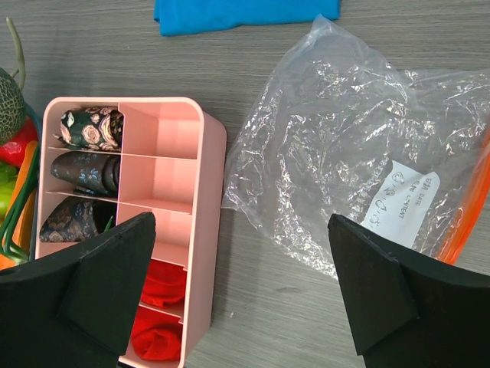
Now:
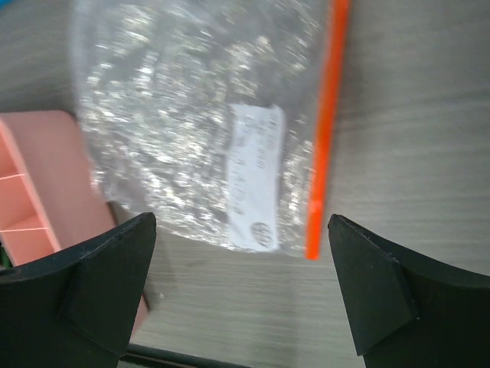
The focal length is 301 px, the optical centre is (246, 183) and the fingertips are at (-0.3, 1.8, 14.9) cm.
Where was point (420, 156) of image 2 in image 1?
out of view
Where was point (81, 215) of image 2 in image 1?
[211, 213]
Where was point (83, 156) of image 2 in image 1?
[225, 165]
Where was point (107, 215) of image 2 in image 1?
[218, 220]
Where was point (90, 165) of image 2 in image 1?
[229, 174]
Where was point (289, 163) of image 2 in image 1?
[433, 222]
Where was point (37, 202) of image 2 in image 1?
[196, 192]
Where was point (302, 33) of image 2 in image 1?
[471, 128]
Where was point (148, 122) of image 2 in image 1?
[306, 155]
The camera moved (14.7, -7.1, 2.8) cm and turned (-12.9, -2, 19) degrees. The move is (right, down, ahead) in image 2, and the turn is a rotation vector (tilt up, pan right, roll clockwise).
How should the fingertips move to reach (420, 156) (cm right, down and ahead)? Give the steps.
In image 1: out of view, so can't triangulate
Estimated depth ≈ 23.1 cm
Right of the camera = (x - centre x) · depth / focal length = (420 - 246) · 23.1 / 301 = 13.4 cm
Down from the camera = (y - centre y) · depth / focal length = (156 - 183) · 23.1 / 301 = -2.1 cm
From the fingertips = (right, down, depth) - fingertips = (13.4, -2.1, 23.1) - (-0.3, 1.8, 14.9) = (13.7, -3.9, 8.2) cm
Would the fingertips close on that exact spot? no
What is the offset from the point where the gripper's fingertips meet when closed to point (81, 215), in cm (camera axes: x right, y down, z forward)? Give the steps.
In image 1: (211, 213)
Lens distortion: small
With the camera's turn undone = (211, 213) rotated by (12.9, 2, -19) degrees = (222, 154)
Parallax in x = 222 - 81 = 141 px
Pixels from centre = 222 - 246 = -24 px
Depth = (focal length · move right - pixels from centre · move ahead) / parallax = (301 · 14.7 - (-24) · 2.8) / 141 = (4424.7 - (-67.2)) / 141 = 4491.9 / 141 = 31.9 cm
Right of the camera ≈ -17.7 cm
Down from the camera ≈ 3.3 cm
From the fingertips = (right, down, depth) - fingertips = (-17.7, 3.3, 31.9) - (-0.3, 1.8, 14.9) = (-17.4, 1.5, 17.0) cm
Would the fingertips close on that exact spot? no
